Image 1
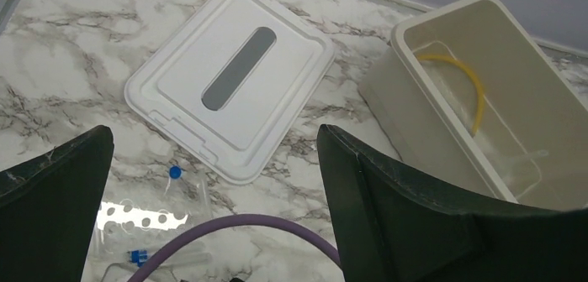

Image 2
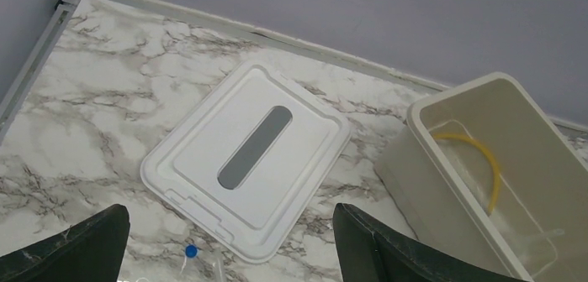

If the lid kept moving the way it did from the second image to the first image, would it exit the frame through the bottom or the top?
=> The top.
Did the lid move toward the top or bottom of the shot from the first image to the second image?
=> Bottom.
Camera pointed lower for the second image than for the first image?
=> No.
